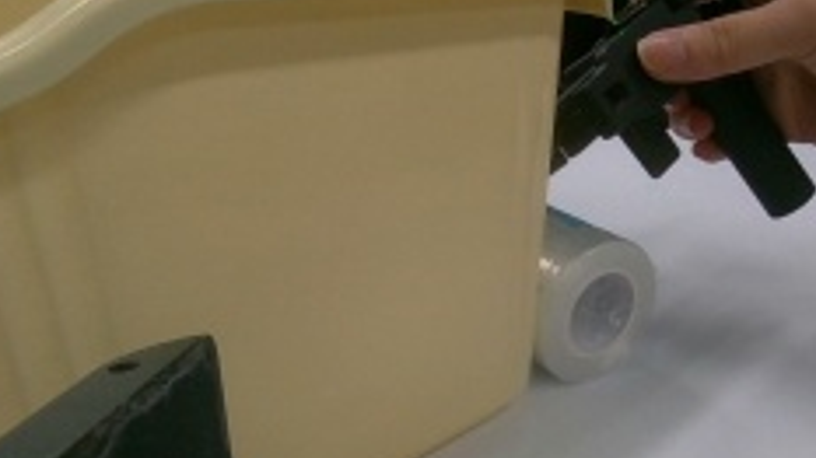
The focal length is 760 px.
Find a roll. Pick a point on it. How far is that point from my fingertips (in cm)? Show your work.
Where the fingertips would meet: pixel (587, 362), depth ≈ 11.4 cm
Roll: pixel (597, 281), depth ≈ 29.1 cm
Forward = object depth - fingertip depth = 29.1 - 11.4 = 17.7 cm
Right of the fingertips ≈ 1.9 cm
Down from the fingertips ≈ -1.9 cm
Distance = sqrt(forward^2 + right^2 + down^2) = sqrt(17.7^2 + 1.9^2 + (-1.9)^2) = 17.9 cm
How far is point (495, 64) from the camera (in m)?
0.210
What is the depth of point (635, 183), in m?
0.541
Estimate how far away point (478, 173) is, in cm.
22.2
